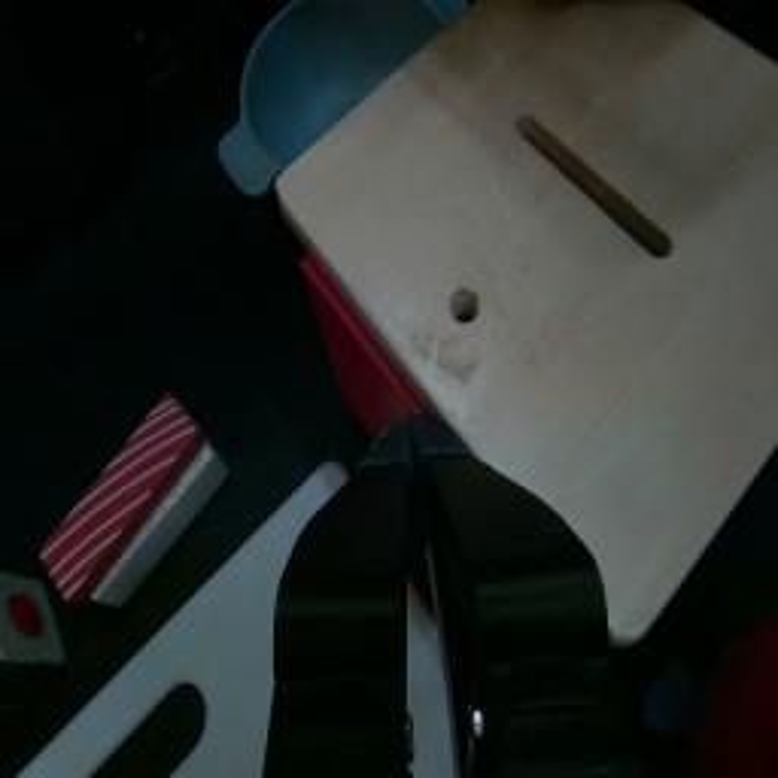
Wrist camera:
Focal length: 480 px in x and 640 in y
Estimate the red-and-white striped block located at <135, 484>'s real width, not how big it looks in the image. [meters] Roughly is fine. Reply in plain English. Width-wise, the red-and-white striped block located at <135, 484> comes in at 0.03 m.
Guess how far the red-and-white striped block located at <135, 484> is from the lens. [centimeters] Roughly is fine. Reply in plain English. From the lens, the red-and-white striped block located at <135, 484> is about 22 cm away.
